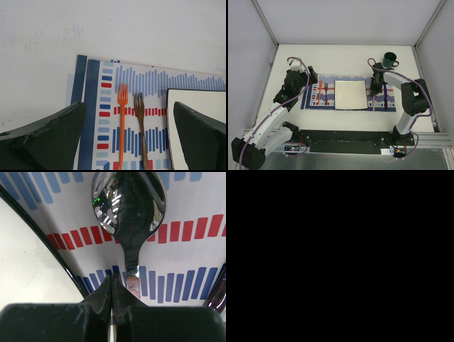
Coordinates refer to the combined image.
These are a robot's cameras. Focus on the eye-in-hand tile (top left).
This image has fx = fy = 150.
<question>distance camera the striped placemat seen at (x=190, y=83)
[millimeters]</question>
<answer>Approx. 411 millimetres</answer>
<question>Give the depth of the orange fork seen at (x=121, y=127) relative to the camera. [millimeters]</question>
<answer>Approx. 328 millimetres</answer>
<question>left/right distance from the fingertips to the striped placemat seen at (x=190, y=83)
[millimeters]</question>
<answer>Right by 162 millimetres</answer>
